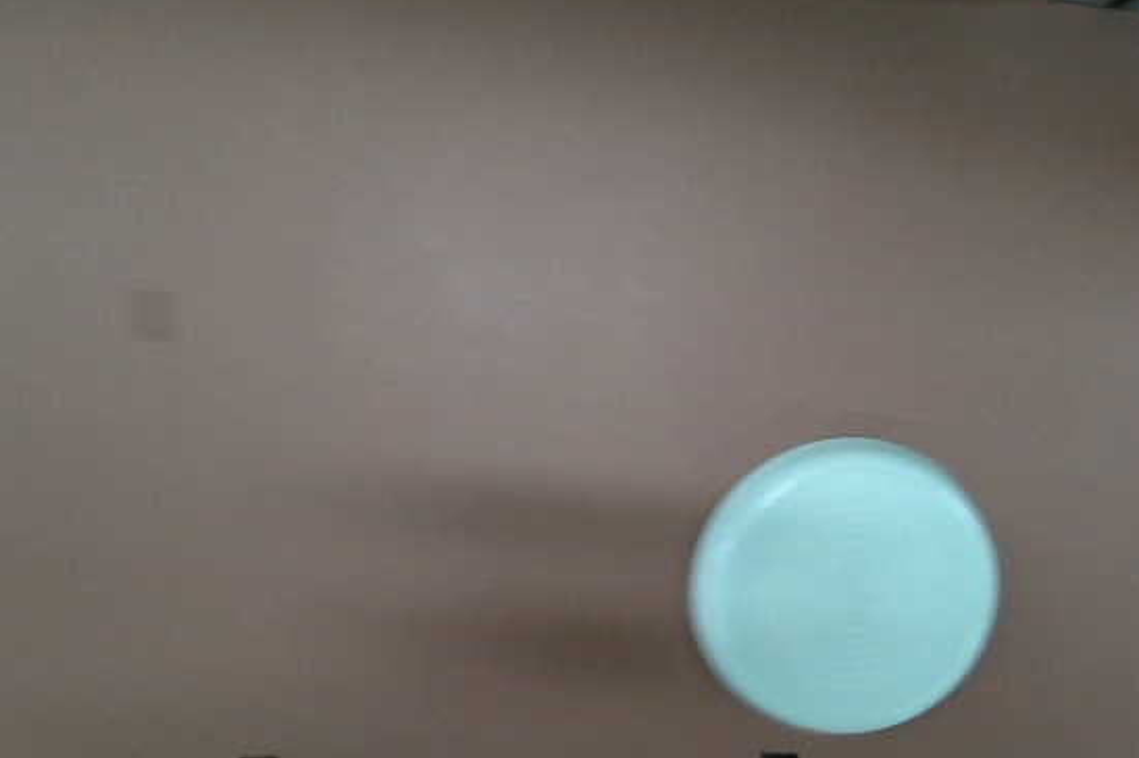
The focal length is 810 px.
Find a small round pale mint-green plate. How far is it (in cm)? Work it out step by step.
Pixel: (844, 573)
Opposite edges: (690, 585), (998, 585)
Size in the image = 998 - 690 = 308 px
Physical size ≈ 17.4 cm
Depth = focal length * physical size / size in the image = 810 * 17.4 / 308 = 45.8 cm
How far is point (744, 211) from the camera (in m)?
0.46
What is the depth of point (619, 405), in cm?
47.0
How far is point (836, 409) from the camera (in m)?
0.47
